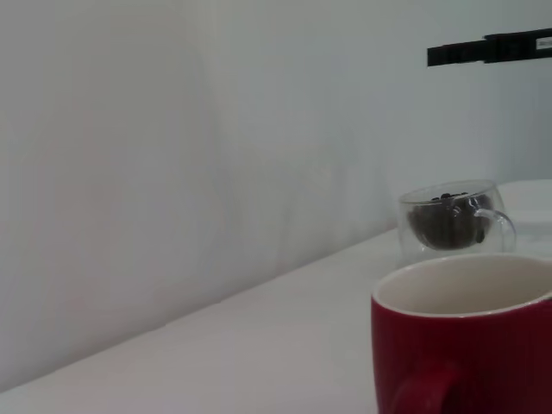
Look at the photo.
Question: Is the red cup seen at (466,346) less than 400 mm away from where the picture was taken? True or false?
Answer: True.

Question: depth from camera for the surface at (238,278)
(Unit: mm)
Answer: Roughly 610 mm.

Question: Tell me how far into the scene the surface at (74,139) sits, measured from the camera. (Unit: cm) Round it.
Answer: Roughly 49 cm.

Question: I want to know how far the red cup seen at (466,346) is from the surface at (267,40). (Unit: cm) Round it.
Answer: Roughly 48 cm.

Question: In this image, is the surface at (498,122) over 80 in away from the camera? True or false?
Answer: False.

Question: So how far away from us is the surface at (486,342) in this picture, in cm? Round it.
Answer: Roughly 20 cm.

